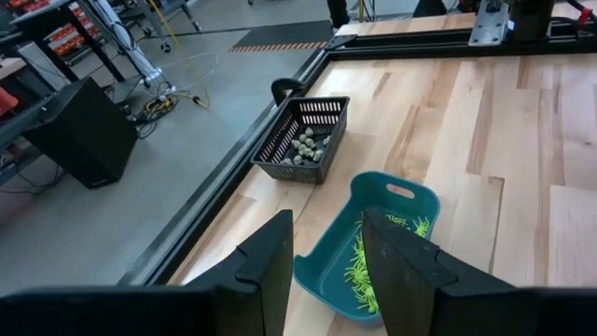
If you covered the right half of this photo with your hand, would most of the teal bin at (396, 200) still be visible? no
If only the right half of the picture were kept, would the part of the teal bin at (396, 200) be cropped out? no
